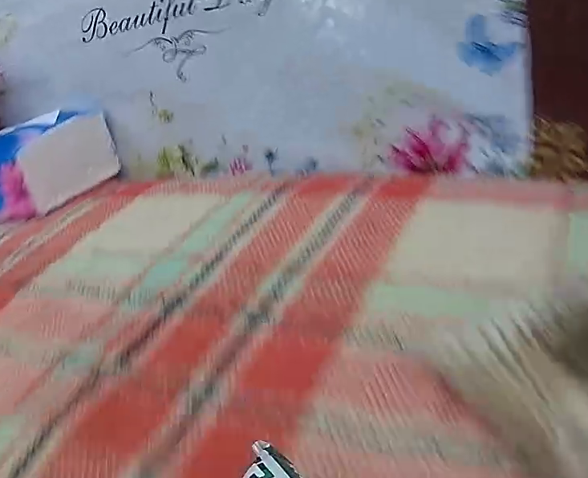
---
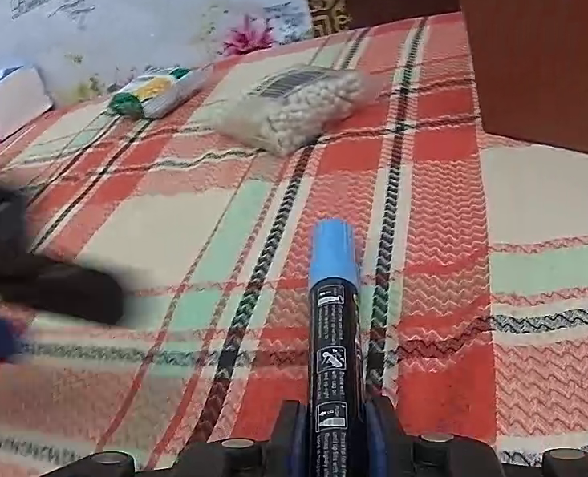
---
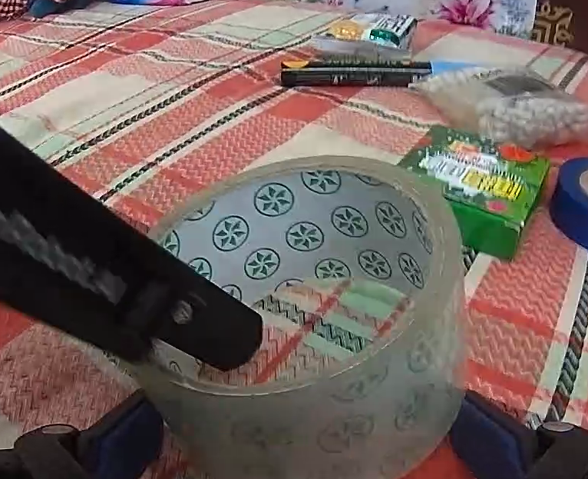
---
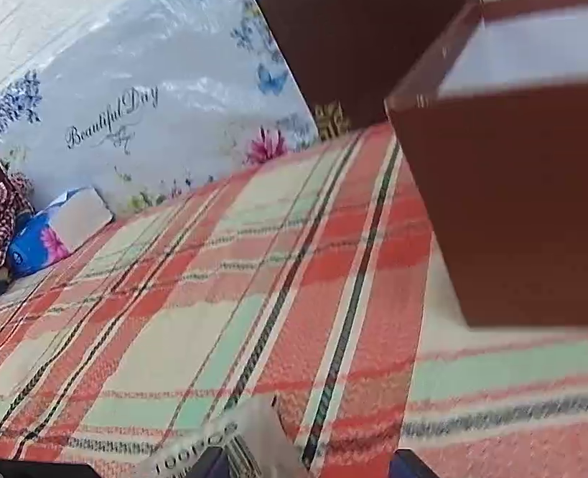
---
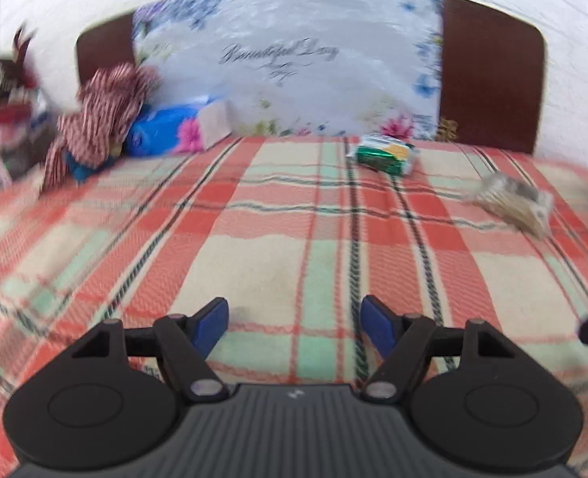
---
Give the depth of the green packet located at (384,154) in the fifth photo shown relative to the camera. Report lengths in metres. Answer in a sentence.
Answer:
From where the picture was taken, the green packet located at (384,154) in the fifth photo shown is about 0.287 m away.
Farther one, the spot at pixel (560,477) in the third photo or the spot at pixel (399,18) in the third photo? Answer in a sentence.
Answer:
Of the spot at pixel (560,477) in the third photo and the spot at pixel (399,18) in the third photo, the one with the larger depth is the spot at pixel (399,18) in the third photo.
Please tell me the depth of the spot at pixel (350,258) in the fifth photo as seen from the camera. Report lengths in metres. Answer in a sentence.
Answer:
The z-distance from the camera to the spot at pixel (350,258) in the fifth photo is 0.194 m.
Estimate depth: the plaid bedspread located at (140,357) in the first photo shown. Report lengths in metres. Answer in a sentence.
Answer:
The distance between the lens and the plaid bedspread located at (140,357) in the first photo shown is 0.240 m.
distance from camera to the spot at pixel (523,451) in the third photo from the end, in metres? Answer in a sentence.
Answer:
The camera is separated from the spot at pixel (523,451) in the third photo from the end by 0.091 m.
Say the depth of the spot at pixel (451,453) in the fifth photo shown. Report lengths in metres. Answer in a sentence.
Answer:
The estimated depth of the spot at pixel (451,453) in the fifth photo shown from the camera is 0.038 m.
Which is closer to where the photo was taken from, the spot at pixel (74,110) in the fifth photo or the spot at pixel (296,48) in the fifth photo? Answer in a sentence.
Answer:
Looking at the spot at pixel (74,110) in the fifth photo and the spot at pixel (296,48) in the fifth photo, the camera sits closer to the spot at pixel (296,48) in the fifth photo.
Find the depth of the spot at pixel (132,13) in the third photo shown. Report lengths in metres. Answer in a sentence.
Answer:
The image puts the spot at pixel (132,13) in the third photo shown at a depth of 0.540 m.
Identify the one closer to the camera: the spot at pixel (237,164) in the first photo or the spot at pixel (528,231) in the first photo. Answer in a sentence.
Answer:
The nearer to the camera, of the spot at pixel (237,164) in the first photo and the spot at pixel (528,231) in the first photo, is the spot at pixel (528,231) in the first photo.
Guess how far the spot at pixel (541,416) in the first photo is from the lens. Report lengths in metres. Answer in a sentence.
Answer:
Seen from the camera, the spot at pixel (541,416) in the first photo lies at a depth of 0.156 m.
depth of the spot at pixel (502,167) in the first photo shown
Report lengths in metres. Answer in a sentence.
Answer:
Looking through the camera, the spot at pixel (502,167) in the first photo shown is about 0.368 m away.
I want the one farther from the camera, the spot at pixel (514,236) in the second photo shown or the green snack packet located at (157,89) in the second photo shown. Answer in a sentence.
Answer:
Out of the spot at pixel (514,236) in the second photo shown and the green snack packet located at (157,89) in the second photo shown, the one further from the camera is the green snack packet located at (157,89) in the second photo shown.
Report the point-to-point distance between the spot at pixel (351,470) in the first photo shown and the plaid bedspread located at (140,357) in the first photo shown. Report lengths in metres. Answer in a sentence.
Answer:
Between the spot at pixel (351,470) in the first photo shown and the plaid bedspread located at (140,357) in the first photo shown, the distance is 0.109 m.
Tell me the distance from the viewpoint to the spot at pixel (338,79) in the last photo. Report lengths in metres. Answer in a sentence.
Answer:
The image puts the spot at pixel (338,79) in the last photo at a depth of 0.378 m.
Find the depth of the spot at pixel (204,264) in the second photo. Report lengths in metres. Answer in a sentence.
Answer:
The camera sees the spot at pixel (204,264) in the second photo at a depth of 0.257 m.
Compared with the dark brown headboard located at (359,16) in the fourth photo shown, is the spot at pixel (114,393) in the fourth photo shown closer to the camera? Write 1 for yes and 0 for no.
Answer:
1
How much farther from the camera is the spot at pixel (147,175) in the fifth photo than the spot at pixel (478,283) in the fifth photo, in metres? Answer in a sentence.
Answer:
The depth of the spot at pixel (147,175) in the fifth photo minus the depth of the spot at pixel (478,283) in the fifth photo comes out to 0.149 m.
